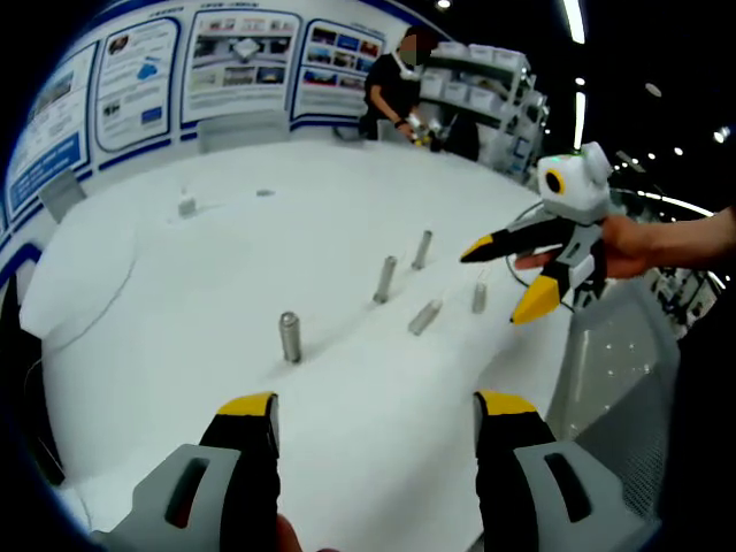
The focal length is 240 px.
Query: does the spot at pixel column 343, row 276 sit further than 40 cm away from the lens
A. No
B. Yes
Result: A
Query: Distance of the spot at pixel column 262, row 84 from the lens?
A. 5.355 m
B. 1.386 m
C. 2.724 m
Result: B
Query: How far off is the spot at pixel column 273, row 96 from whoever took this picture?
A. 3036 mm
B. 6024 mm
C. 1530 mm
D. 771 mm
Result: C
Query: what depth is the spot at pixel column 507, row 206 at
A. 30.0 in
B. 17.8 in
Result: A
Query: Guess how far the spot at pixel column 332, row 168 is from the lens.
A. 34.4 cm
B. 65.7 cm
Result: B
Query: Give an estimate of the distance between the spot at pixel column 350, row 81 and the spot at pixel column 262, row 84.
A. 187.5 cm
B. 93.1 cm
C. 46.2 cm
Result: B
